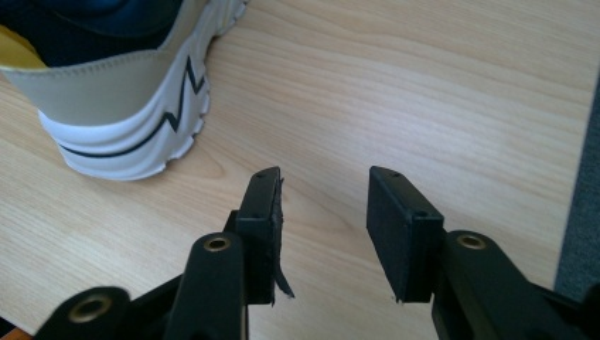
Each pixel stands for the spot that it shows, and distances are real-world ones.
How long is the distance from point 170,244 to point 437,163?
158mm

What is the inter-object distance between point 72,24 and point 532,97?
234 millimetres

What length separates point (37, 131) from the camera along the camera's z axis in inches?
7.78

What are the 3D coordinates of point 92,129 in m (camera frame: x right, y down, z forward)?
(-0.098, -0.019, 0.145)

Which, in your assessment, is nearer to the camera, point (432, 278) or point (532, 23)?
point (432, 278)

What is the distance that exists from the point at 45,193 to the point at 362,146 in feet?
0.632

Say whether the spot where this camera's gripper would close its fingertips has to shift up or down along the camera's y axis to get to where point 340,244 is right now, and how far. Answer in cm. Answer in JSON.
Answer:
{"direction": "down", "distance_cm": 3.4}

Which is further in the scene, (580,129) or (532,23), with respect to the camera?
(532,23)

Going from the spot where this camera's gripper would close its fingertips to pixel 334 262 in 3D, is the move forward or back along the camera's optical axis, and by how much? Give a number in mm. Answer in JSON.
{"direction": "forward", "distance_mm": 51}

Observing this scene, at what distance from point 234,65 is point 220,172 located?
2.88 inches

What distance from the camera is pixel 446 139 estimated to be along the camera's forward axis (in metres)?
0.179

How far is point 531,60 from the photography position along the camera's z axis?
0.626 feet

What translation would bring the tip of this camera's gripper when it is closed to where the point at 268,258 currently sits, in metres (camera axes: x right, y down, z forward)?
(-0.017, 0.015, -0.036)

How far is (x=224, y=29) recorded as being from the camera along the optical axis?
0.676 ft

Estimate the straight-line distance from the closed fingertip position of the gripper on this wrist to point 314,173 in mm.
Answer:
66

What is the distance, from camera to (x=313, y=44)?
0.204 m

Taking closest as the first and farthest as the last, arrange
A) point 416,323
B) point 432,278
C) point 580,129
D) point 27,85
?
point 432,278, point 27,85, point 416,323, point 580,129

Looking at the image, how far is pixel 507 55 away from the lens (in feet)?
0.632

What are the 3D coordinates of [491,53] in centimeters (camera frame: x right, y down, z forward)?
(12.2, -7.4, 19.4)

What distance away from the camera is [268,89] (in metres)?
0.196

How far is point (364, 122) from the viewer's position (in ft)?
0.608

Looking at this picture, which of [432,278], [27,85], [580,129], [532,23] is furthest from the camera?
[532,23]

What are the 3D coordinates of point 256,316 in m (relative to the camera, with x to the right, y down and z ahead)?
(-0.022, 0.075, 0.157)

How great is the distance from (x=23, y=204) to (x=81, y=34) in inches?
5.16

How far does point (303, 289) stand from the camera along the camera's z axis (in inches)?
6.30

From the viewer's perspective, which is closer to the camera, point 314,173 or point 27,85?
point 27,85
